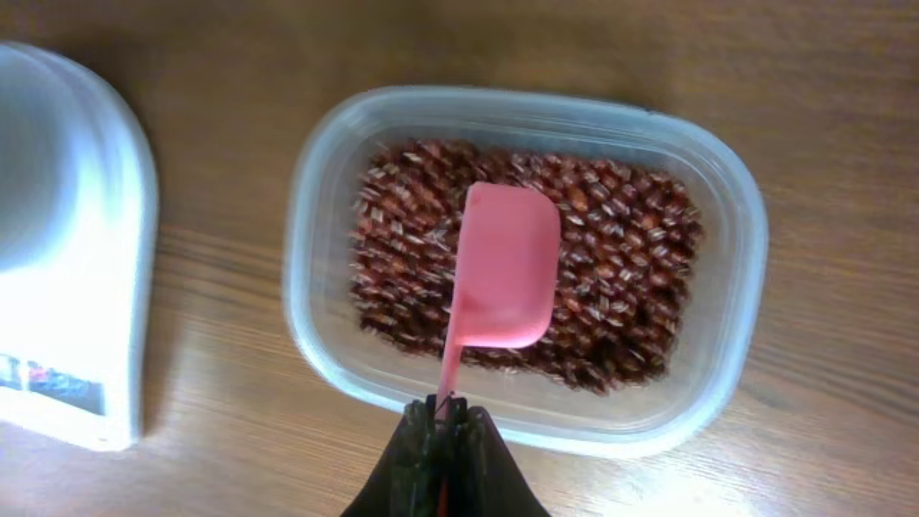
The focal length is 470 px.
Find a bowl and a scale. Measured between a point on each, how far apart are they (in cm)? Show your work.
Bowl: pixel (626, 424), depth ≈ 16.4 cm
Scale: pixel (78, 181), depth ≈ 23.7 cm
Offset across the image ≈ 27.2 cm
Depth offset = 23.7 - 16.4 = 7.3 cm
Distance = √(offset across the image² + depth offset²) = √(27.2² + 7.3²) = 28.2 cm
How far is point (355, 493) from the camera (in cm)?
26.3
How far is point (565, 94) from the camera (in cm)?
22.2
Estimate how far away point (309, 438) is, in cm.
26.5
